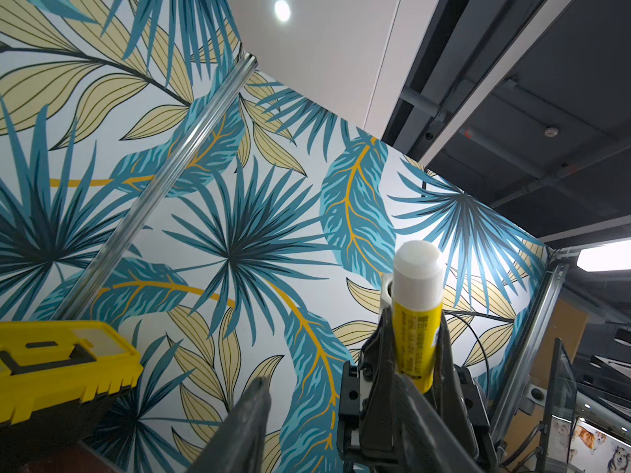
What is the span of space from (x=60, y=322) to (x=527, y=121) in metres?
3.641

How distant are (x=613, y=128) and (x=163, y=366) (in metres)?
3.666

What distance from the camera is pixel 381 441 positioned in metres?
0.157

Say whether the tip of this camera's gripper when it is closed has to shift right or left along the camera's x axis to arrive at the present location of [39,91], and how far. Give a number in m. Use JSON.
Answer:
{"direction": "left", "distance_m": 0.426}

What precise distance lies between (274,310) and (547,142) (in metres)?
3.470

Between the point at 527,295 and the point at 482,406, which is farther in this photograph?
the point at 527,295

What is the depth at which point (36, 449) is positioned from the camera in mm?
493

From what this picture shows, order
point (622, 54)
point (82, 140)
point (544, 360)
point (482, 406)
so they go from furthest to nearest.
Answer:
point (622, 54) → point (544, 360) → point (82, 140) → point (482, 406)

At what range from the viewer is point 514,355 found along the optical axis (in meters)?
0.658

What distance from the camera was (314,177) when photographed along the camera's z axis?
0.737 metres

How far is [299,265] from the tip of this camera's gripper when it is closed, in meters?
0.604

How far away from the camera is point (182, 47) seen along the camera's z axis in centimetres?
60.3

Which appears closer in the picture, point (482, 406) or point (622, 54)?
point (482, 406)

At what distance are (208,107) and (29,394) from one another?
2.176 feet

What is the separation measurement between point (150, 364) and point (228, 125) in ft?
2.025

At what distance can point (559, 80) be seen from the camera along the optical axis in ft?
7.123

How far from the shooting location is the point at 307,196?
2.388ft

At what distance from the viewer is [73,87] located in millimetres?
466

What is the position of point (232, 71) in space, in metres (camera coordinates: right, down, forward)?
(-0.235, -0.444, 0.773)

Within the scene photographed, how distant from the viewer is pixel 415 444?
6.9 cm

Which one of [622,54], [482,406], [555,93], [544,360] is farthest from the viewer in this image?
[555,93]

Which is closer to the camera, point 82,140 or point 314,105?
point 82,140

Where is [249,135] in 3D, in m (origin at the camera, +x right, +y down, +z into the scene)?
(-0.186, -0.268, 0.763)

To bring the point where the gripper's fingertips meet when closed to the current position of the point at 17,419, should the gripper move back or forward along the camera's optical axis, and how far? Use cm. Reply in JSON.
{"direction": "forward", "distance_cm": 31.3}

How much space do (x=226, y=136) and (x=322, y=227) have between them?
36.8cm

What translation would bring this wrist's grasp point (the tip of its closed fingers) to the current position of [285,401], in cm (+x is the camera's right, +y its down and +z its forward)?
(-7.5, 32.5, 55.2)

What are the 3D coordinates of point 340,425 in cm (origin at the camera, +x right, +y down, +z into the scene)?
(1.8, 12.4, 18.6)
